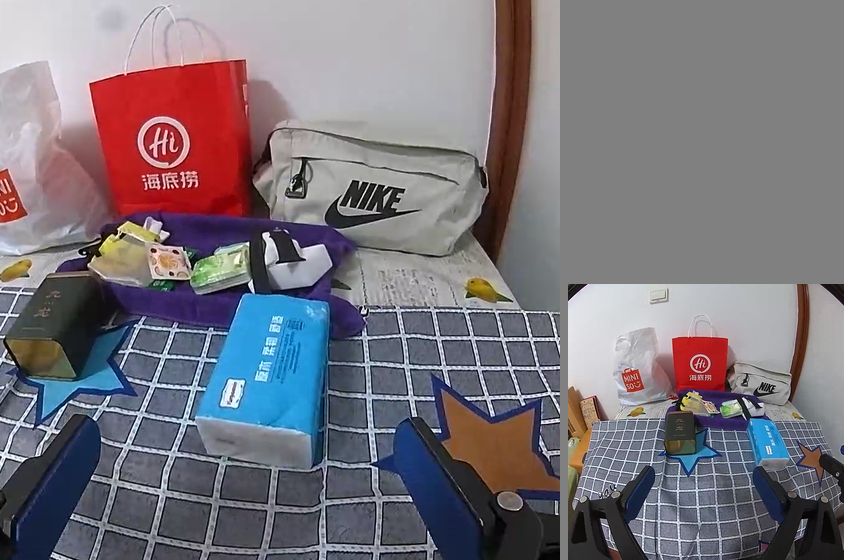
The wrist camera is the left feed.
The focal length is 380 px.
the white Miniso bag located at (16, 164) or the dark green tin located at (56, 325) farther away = the white Miniso bag
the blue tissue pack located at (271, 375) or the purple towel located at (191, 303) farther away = the purple towel
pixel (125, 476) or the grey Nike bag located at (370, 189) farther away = the grey Nike bag located at (370, 189)
